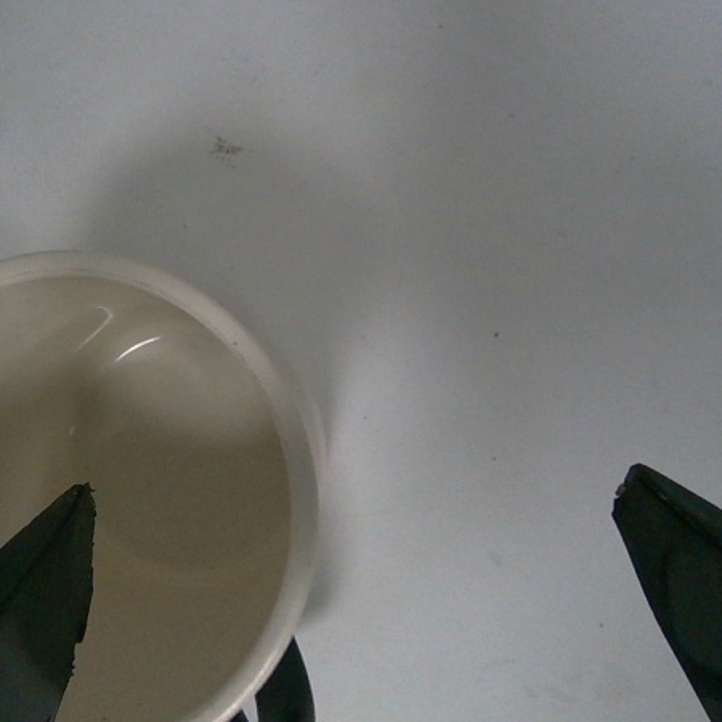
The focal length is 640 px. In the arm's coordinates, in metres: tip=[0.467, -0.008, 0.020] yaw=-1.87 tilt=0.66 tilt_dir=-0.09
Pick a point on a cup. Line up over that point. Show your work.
Cup: pixel (202, 485)
Where the gripper would land: (348, 454)
Offset right in the image ≈ -0.046 m
Offset up in the image ≈ -0.011 m
Image right, in the arm's axes = (cos(yaw), sin(yaw)) = (cos(-1.87), sin(-1.87)) = (-0.295, -0.956)
Image up, in the arm's axes = (-sin(yaw), cos(yaw)) = (0.956, -0.295)
Move = offset right × image right + offset up × image up = -0.046 × (-0.295, -0.956) + (-0.011) × (0.956, -0.295) = (0.003, 0.047) m
Target = tip + move = (0.467, -0.008) + (0.003, 0.047) = (0.470, 0.039) m
Distance to move = √(0.003² + 0.047²) = 0.047 m
Already lined up (within 0.02 m)? 0.047 ≥ 0.02, so no
